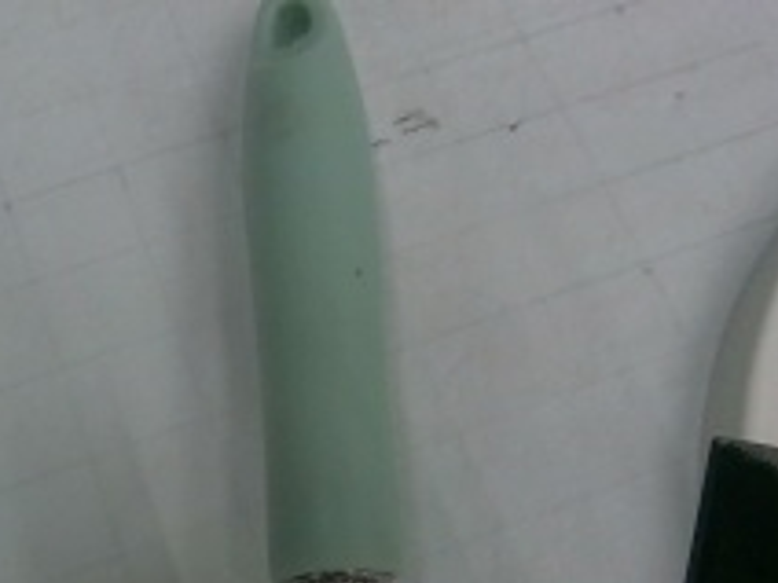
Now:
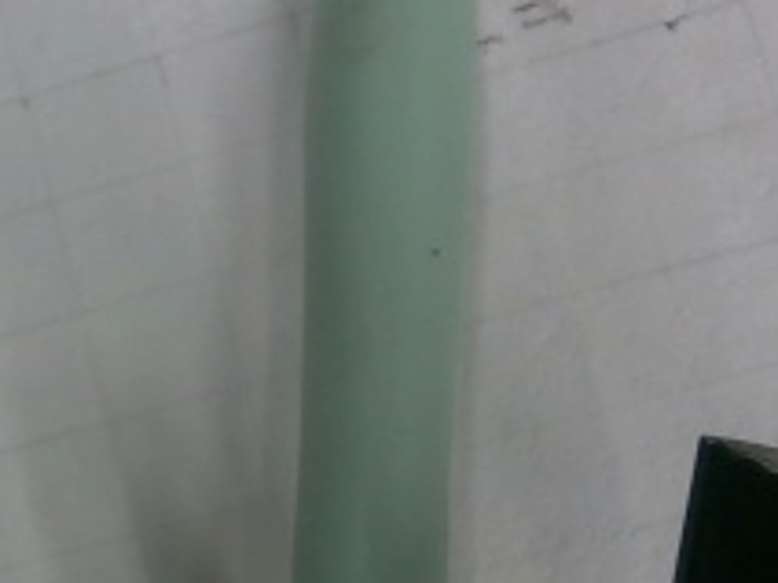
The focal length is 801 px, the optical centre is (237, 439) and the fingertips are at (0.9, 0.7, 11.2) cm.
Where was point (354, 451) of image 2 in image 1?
[311, 431]
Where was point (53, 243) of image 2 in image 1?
[35, 314]
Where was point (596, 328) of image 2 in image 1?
[496, 347]
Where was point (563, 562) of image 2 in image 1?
[501, 542]
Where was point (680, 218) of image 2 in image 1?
[546, 260]
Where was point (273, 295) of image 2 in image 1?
[226, 341]
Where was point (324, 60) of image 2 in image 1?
[255, 148]
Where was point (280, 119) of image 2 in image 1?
[221, 207]
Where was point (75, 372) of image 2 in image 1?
[57, 417]
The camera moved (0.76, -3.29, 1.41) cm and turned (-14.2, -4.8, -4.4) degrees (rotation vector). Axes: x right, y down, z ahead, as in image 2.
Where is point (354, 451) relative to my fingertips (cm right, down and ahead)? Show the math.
Same point in image 1: (311, 431)
Lens distortion: small
With the camera's turn undone = (311, 431) rotated by (14.2, 4.8, 4.4) degrees = (392, 235)
Disparity in y = 235 - 451 = -216 px
Pixels from centre = 235 - 439 = -204 px
Depth = (focal length · move down - pixels from centre · move ahead) / disparity = (801 · (-3.29) - (-204) · 1.41) / (-216) = (-2635.29 - (-287.64)) / (-216) = -2347.65 / (-216) = 10.9 cm
Right of the camera = (x - centre x) · depth / focal length = (354 - 237) · 10.9 / 801 = 1.6 cm
Down from the camera = (y - centre y) · depth / focal length = (451 - 439) · 10.9 / 801 = 0.2 cm
From the fingertips = (right, down, depth) - fingertips = (1.6, 0.2, 10.9) - (0.9, 0.7, 11.2) = (0.7, -0.5, -0.3) cm
Would the fingertips close on that exact spot? yes
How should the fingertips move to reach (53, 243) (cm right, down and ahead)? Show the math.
Same point in image 1: (35, 314)
Lens distortion: small
With the camera's turn undone = (35, 314) rotated by (14.2, 4.8, 4.4) degrees = (112, 88)
Disparity in y = 88 - 243 = -155 px
Pixels from centre = 88 - 439 = -351 px
Depth = (focal length · move down - pixels from centre · move ahead) / disparity = (801 · (-3.29) - (-351) · 1.41) / (-155) = (-2635.29 - (-494.91)) / (-155) = -2140.38 / (-155) = 13.8 cm
Right of the camera = (x - centre x) · depth / focal length = (53 - 237) · 13.8 / 801 = -3.2 cm
Down from the camera = (y - centre y) · depth / focal length = (243 - 439) · 13.8 / 801 = -3.4 cm
From the fingertips = (right, down, depth) - fingertips = (-3.2, -3.4, 13.8) - (0.9, 0.7, 11.2) = (-4.1, -4.1, 2.6) cm
Would the fingertips close on that exact spot? no
